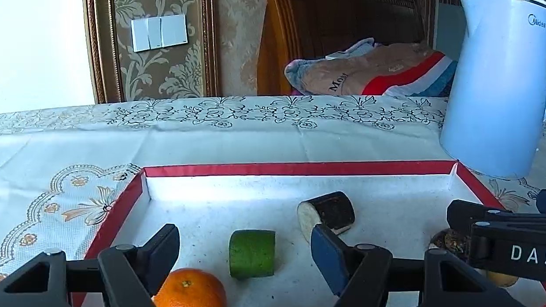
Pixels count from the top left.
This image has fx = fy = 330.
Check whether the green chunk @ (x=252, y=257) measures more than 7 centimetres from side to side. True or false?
False
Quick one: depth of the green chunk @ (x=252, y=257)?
20.4 centimetres
